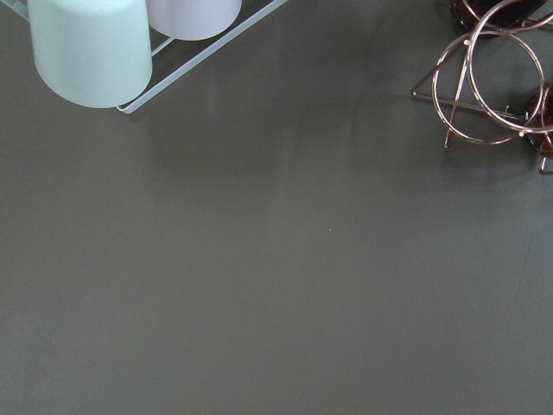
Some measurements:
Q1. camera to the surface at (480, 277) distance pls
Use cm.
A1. 38.7 centimeters

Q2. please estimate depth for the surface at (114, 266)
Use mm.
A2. 383 millimeters

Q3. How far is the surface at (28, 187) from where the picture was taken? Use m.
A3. 0.381 meters

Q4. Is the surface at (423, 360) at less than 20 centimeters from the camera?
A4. No

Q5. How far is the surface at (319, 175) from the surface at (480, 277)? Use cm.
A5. 18.5 centimeters

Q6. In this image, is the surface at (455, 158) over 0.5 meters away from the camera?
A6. No

